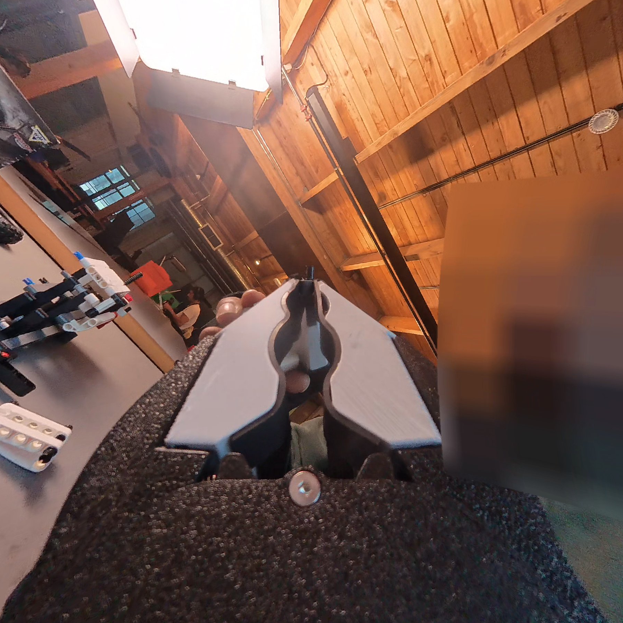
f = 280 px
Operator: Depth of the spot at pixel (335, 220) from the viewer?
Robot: ~4.325 metres
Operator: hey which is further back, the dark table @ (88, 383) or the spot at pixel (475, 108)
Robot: The spot at pixel (475, 108)
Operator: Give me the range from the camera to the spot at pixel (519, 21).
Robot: ~1.735 metres
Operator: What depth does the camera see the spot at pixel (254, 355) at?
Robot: ~0.089 metres
